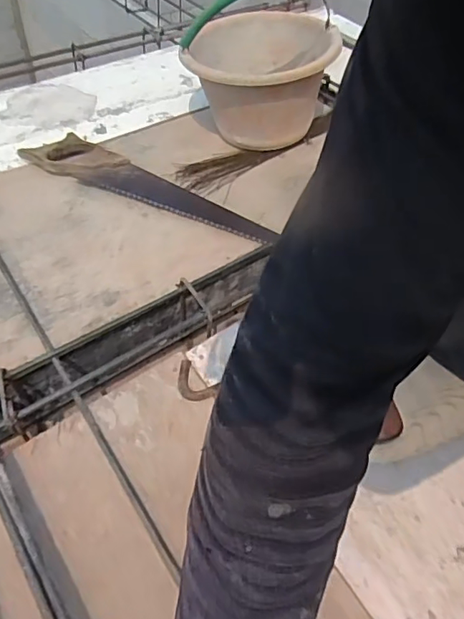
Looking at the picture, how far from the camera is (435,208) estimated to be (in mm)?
196

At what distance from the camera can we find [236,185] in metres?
0.802

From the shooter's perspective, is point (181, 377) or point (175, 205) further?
point (175, 205)

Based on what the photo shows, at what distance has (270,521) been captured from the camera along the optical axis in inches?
11.02

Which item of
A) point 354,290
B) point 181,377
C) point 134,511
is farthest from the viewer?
point 181,377

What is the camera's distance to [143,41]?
43.75 inches

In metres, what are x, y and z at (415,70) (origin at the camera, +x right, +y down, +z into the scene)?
(0.064, -0.084, 0.167)

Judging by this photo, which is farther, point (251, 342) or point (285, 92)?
point (285, 92)

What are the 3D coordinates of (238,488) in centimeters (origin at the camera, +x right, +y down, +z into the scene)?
(0.4, 8.0, 27.2)

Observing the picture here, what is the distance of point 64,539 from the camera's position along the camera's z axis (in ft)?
1.629

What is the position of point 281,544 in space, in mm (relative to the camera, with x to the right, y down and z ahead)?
(25, 108, 283)

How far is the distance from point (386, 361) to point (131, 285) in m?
0.471

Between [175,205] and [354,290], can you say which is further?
[175,205]

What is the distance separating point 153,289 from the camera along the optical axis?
2.193ft

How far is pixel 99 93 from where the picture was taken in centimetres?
98.1

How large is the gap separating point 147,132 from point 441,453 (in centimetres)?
67.0

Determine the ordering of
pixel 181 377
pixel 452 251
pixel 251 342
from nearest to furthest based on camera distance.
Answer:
pixel 452 251, pixel 251 342, pixel 181 377

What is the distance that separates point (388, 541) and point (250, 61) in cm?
74.6

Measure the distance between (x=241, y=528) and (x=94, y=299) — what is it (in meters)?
0.430

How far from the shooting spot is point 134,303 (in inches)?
25.71

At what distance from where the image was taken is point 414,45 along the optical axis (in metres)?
0.163

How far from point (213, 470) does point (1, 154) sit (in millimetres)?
750

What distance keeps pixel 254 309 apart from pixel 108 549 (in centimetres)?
31.1
